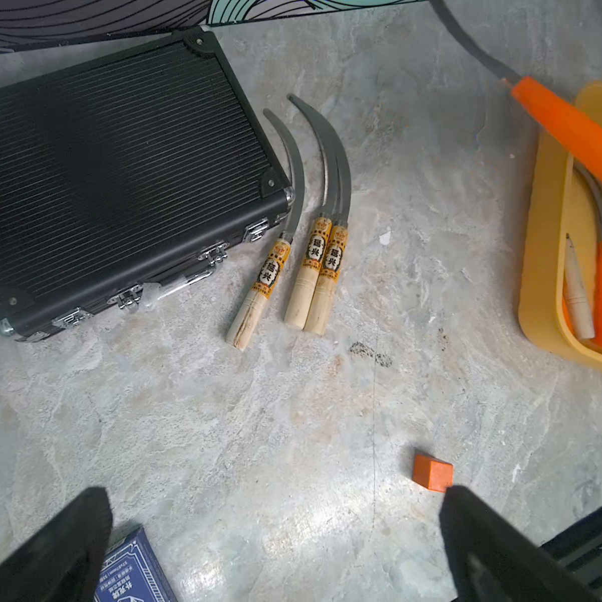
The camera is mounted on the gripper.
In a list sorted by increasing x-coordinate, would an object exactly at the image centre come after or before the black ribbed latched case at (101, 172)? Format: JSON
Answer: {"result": "after"}
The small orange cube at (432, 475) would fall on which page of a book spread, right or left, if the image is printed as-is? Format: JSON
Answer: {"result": "right"}
